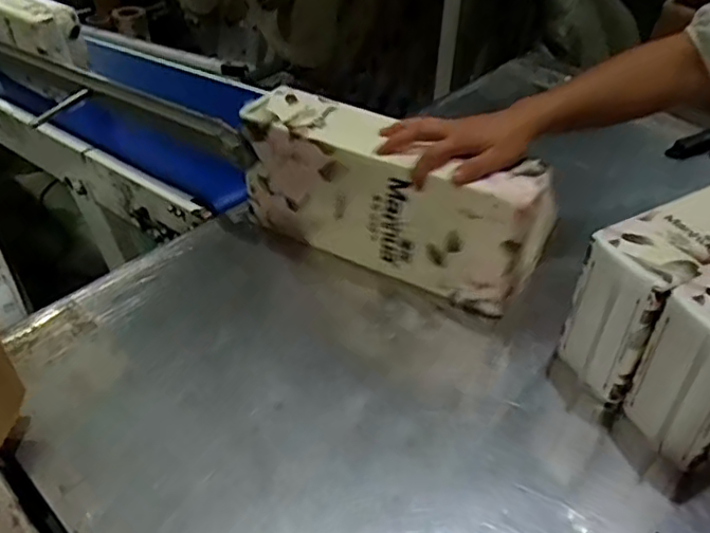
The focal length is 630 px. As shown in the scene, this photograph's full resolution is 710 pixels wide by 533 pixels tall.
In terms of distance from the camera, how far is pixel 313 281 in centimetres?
78.8

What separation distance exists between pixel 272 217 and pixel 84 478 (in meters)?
0.372

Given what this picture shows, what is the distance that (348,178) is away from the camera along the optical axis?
699 mm

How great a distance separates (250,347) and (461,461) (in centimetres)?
25.1

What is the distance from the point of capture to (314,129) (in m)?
0.702

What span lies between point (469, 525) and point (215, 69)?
103.6 centimetres

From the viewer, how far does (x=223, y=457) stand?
574 millimetres

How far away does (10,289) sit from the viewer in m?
1.252

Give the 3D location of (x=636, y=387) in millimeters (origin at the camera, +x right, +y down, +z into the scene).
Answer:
(259, 112, 579)

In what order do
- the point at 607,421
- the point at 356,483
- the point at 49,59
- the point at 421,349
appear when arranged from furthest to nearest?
the point at 49,59, the point at 421,349, the point at 607,421, the point at 356,483

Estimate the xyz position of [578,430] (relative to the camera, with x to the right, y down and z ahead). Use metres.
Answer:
(0.211, 0.156, 0.595)

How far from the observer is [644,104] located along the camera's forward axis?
32.13 inches

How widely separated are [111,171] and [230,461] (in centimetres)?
58.5

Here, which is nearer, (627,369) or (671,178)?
(627,369)

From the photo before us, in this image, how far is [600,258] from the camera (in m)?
0.568

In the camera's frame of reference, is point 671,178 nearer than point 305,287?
No

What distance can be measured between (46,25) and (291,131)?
0.663 meters

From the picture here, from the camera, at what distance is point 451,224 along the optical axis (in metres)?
0.658

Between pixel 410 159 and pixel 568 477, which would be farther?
pixel 410 159

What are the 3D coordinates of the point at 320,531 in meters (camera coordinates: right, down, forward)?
(-0.029, 0.220, 0.521)

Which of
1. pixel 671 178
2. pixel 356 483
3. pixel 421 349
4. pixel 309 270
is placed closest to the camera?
pixel 356 483

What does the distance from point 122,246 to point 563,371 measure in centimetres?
78.4

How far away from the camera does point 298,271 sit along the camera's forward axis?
79.4 cm
